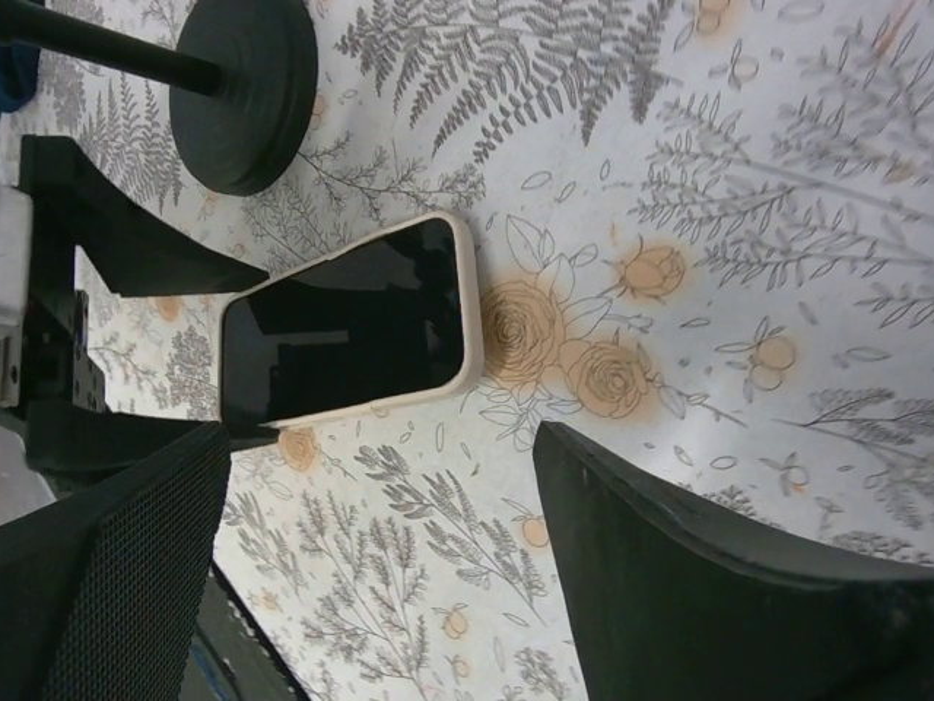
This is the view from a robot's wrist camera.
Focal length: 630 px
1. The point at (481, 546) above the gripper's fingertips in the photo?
no
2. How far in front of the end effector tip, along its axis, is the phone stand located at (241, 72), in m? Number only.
0.228
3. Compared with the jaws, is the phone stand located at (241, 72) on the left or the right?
left
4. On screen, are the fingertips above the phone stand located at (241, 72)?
no
